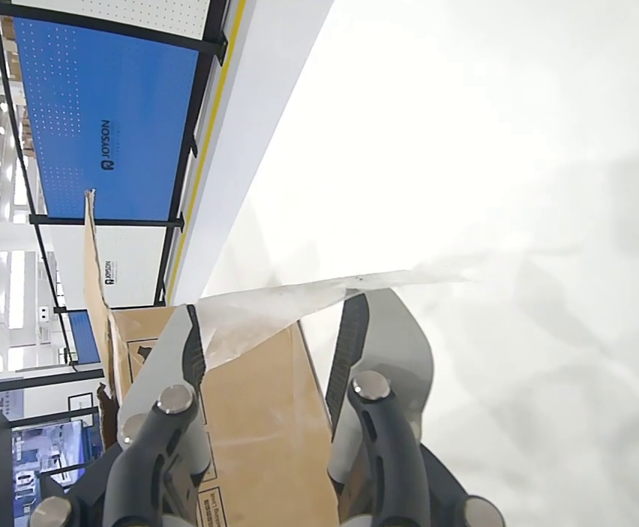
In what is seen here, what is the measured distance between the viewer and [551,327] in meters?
0.152

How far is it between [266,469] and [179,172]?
2.079 meters

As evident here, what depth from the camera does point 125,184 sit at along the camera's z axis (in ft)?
6.567

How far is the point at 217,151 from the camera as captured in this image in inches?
71.43

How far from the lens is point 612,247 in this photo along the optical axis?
0.134 meters

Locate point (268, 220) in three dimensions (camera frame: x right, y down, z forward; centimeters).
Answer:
(-5.3, -4.1, 37.2)

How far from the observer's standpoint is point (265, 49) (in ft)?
4.567

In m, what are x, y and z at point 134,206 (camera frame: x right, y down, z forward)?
(-1.133, -0.335, 2.126)

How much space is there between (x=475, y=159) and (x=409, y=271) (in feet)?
0.229

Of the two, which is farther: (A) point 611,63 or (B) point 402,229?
(B) point 402,229

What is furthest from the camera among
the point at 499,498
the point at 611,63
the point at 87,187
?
the point at 87,187

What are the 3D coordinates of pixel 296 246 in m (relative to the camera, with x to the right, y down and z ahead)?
(-0.022, -0.012, 0.327)

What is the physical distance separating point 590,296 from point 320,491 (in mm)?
213

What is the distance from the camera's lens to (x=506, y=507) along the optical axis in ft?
0.558

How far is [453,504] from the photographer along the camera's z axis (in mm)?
69

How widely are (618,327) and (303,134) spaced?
0.827ft

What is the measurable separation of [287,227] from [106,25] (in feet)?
5.635

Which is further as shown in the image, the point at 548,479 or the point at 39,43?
the point at 39,43

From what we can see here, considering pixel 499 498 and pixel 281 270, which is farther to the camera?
pixel 281 270

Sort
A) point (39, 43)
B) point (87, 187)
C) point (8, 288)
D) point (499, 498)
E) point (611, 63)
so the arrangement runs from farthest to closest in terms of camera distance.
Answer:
point (8, 288), point (87, 187), point (39, 43), point (499, 498), point (611, 63)

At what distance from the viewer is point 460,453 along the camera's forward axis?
0.630 ft

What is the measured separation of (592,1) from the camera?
0.436 feet

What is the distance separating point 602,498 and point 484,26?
20.4cm
